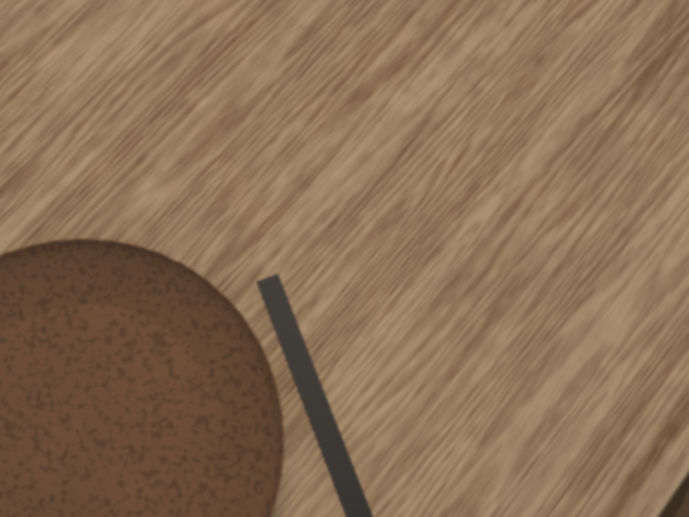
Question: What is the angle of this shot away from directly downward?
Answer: Approx. 19°

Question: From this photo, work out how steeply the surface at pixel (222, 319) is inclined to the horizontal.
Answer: Approx. 35°

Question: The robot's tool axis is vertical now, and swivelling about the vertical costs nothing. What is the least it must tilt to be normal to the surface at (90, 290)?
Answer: Approx. 25°

